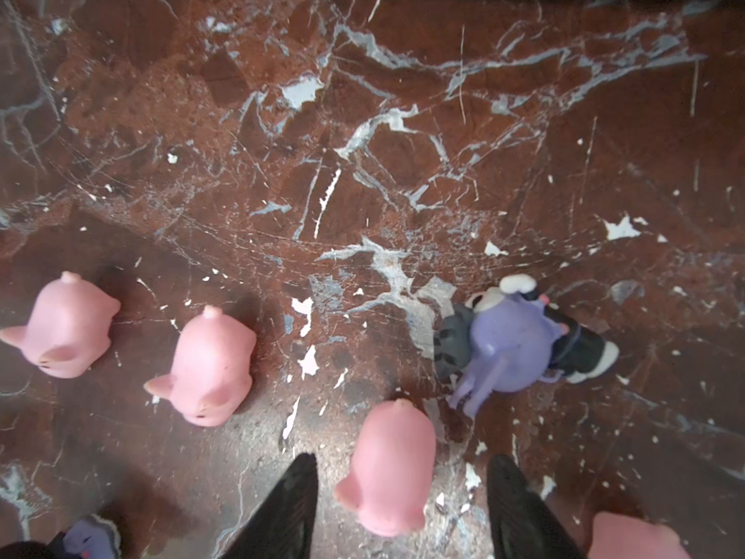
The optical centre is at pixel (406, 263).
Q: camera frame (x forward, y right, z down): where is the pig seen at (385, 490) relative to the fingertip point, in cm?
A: (2.8, -0.3, 2.2)
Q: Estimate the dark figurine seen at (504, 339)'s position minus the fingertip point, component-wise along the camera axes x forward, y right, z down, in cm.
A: (1.8, 3.6, -3.0)
